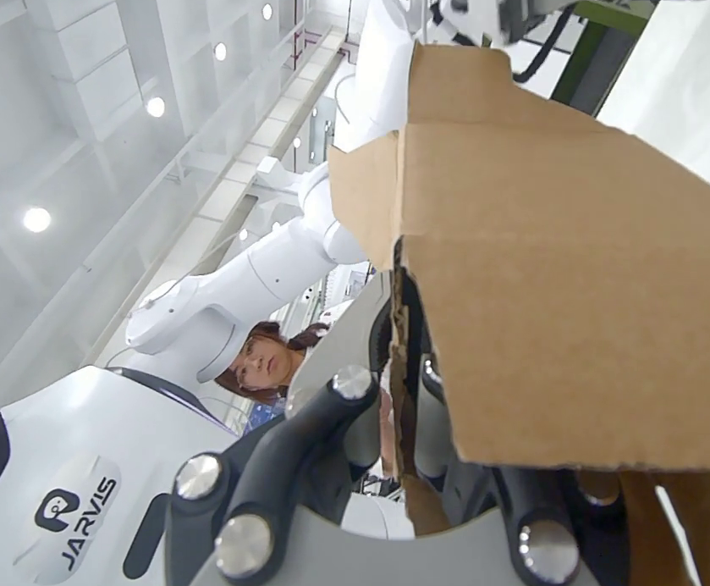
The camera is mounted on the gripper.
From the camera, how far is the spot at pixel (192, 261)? 209.4 inches
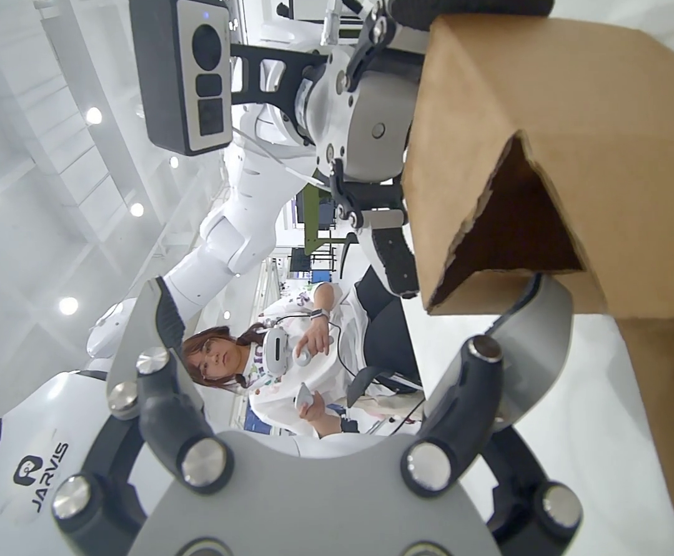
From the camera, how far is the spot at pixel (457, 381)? 2.8 inches
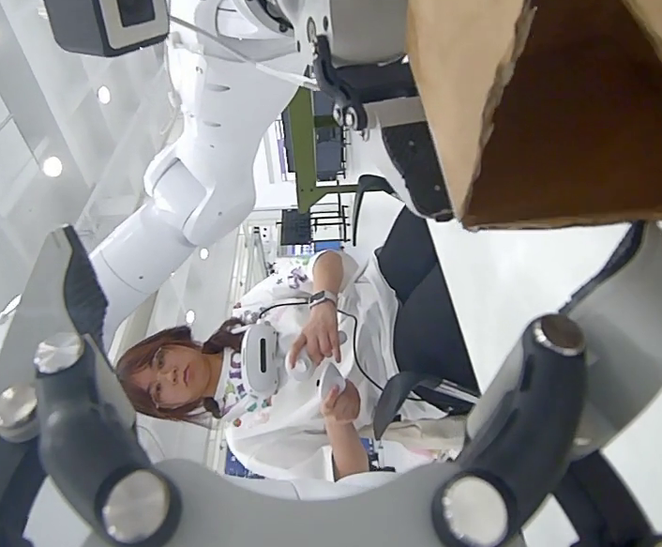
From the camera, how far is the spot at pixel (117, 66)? 216.7 inches
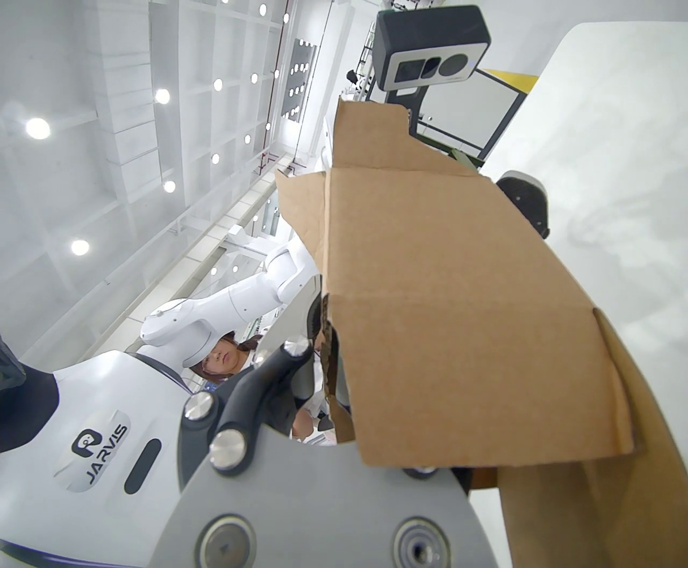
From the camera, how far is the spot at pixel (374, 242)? 3.1 inches
